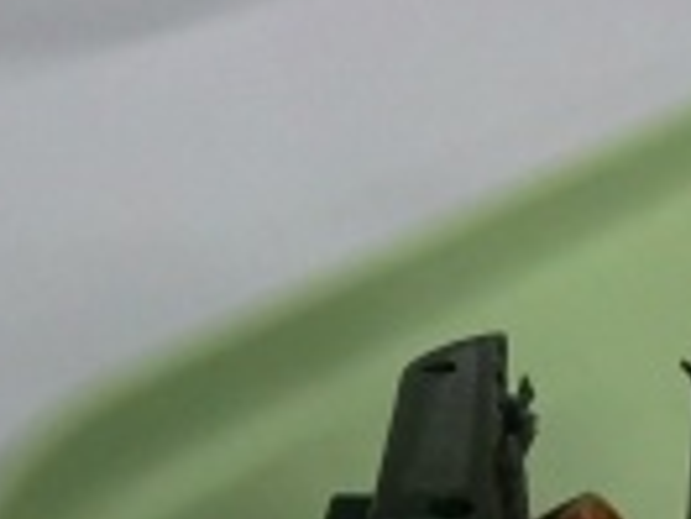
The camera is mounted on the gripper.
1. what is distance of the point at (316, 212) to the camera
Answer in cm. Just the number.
17.1
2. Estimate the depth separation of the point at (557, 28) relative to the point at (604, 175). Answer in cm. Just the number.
3.7
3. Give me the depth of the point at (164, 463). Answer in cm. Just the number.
13.7
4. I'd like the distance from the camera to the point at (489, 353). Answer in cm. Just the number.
10.3
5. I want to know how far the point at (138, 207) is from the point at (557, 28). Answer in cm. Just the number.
8.2
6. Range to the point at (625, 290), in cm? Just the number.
16.4
